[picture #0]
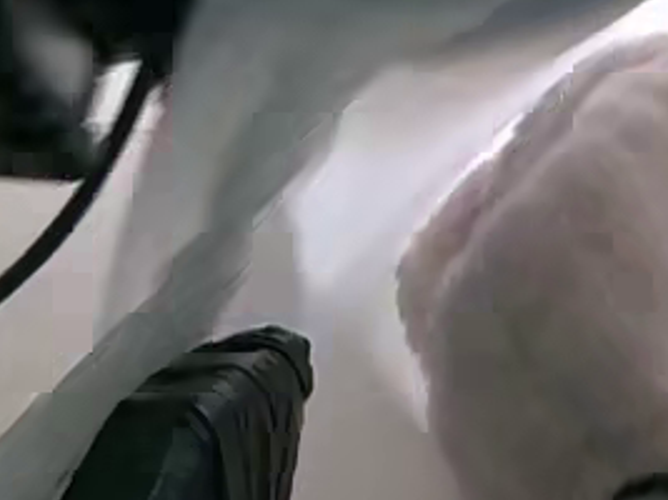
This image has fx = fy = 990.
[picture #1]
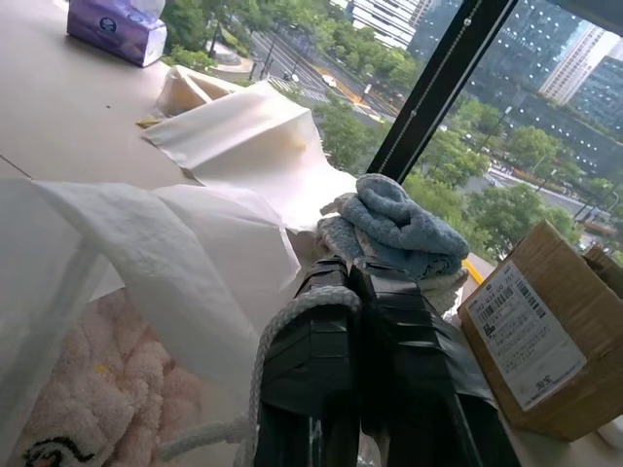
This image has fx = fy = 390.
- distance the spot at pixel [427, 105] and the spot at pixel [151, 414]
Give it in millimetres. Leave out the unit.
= 527
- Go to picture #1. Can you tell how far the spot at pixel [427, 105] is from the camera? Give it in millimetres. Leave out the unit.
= 552
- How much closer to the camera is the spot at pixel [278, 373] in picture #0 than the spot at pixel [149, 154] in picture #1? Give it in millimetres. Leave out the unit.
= 286
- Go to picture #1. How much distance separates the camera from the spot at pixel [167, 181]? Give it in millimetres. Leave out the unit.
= 361
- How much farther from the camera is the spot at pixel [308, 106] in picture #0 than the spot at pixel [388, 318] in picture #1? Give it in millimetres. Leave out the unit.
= 33
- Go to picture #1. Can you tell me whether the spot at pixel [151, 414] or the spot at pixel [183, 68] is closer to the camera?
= spot at pixel [151, 414]
